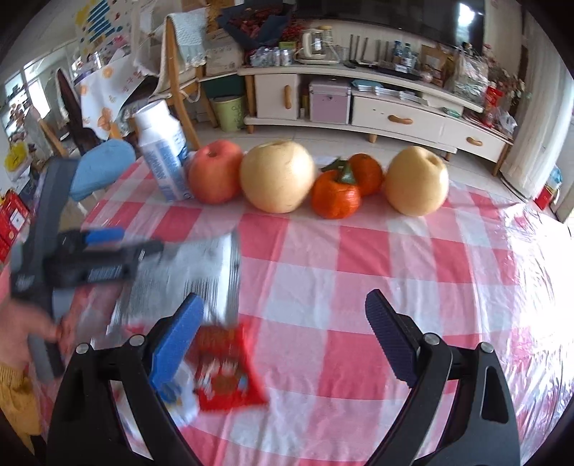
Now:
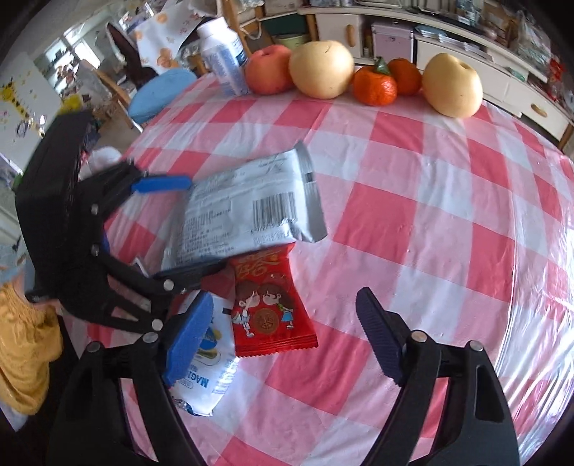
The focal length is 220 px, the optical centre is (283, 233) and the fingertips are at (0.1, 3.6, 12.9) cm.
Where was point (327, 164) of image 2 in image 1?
[296, 311]
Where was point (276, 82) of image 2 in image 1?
[224, 191]
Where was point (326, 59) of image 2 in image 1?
[285, 171]
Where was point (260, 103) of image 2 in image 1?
[206, 215]
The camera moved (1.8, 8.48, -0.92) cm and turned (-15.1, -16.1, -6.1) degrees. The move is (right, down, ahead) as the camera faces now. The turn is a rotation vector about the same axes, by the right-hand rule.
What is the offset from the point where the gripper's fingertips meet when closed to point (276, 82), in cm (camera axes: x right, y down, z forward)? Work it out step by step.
In image 1: (224, 191)
Lens distortion: too large to triangulate
Depth ≈ 24.0 cm
Right of the camera ≈ -0.9 cm
Down from the camera ≈ -19.9 cm
From the fingertips = (right, down, depth) - fingertips = (-0.9, -19.9, 24.0) - (0.1, 3.6, 12.9) = (-1.0, -23.5, 11.1) cm
Between the fingers? no
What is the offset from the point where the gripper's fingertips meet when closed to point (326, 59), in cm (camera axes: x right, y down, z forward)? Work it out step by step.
In image 1: (285, 171)
Lens distortion: too large to triangulate
Depth ≈ 18.0 cm
Right of the camera ≈ 4.6 cm
Down from the camera ≈ -19.0 cm
From the fingertips = (right, down, depth) - fingertips = (4.6, -19.0, 18.0) - (0.1, 3.6, 12.9) = (4.5, -22.6, 5.1) cm
Between the fingers? no
